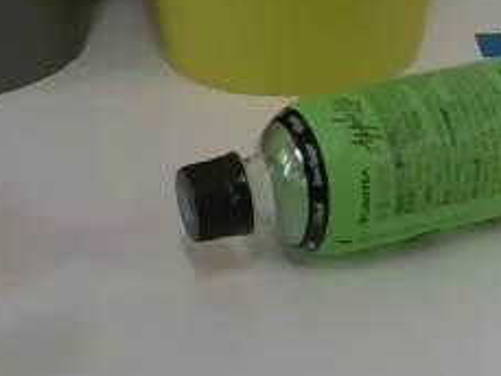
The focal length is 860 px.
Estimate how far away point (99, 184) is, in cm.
40.8
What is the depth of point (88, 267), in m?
0.355
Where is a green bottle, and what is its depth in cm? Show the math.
Pixel: (486, 141)
Edges: (419, 76), (450, 228)
Apparent span = √((450 − 419)² + (228 − 76)²) = 155 px
Real span ≈ 5.9 cm
Depth = focal length × real span ÷ apparent span = 860 × 5.9 ÷ 155 = 32.7 cm
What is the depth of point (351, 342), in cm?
30.6
